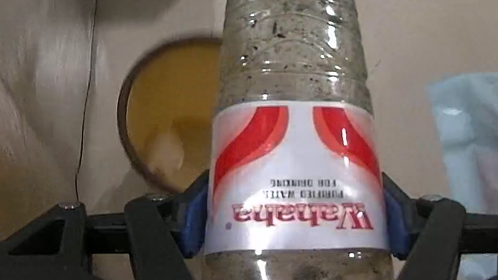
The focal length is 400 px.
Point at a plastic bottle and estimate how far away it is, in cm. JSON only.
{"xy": [297, 214], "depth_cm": 9.8}
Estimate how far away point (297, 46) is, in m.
0.130
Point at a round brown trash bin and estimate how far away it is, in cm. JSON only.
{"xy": [166, 105], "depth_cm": 65.6}
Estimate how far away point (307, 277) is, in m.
0.093
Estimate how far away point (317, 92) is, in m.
0.120
